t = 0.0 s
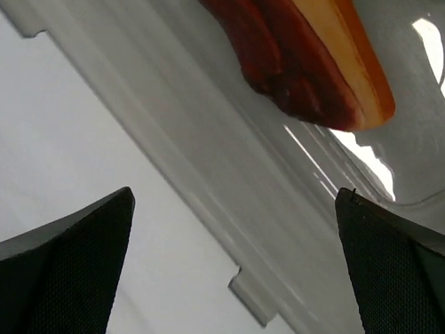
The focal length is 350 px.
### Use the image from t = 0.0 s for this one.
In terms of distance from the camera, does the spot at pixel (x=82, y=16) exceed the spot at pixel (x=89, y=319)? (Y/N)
Y.

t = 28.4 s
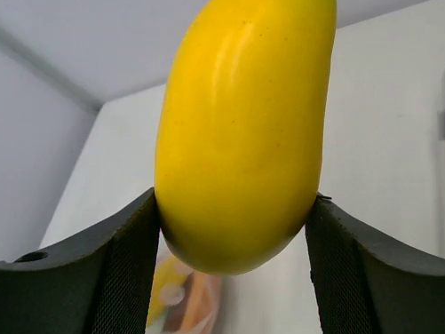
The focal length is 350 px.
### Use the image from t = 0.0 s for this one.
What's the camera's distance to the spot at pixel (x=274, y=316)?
Its depth is about 34.0 cm.

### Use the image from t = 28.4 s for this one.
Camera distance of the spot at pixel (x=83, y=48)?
81.8 cm.

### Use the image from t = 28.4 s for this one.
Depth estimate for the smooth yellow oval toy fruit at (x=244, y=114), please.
About 10.2 cm.

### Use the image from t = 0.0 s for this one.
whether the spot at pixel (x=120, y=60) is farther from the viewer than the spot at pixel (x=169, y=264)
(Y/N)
N.

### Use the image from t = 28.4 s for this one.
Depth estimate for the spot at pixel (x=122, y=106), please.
The spot at pixel (x=122, y=106) sits about 93.8 cm away.

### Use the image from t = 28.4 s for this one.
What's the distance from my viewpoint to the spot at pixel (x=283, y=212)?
Depth: 11.4 cm.

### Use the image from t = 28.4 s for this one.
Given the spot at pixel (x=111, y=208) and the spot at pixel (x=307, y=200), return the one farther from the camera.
The spot at pixel (x=111, y=208) is deeper.

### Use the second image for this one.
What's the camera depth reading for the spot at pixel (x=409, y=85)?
The camera is 47.5 cm from the spot at pixel (x=409, y=85).

